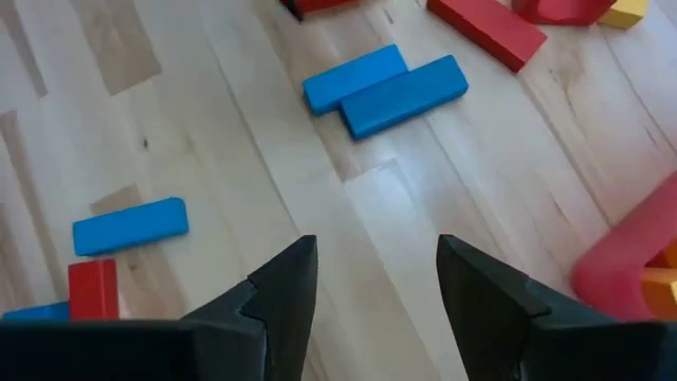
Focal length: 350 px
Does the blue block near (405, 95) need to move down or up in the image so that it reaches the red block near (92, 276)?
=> Down
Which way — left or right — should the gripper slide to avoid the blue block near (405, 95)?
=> Left
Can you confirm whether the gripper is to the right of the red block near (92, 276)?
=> Yes
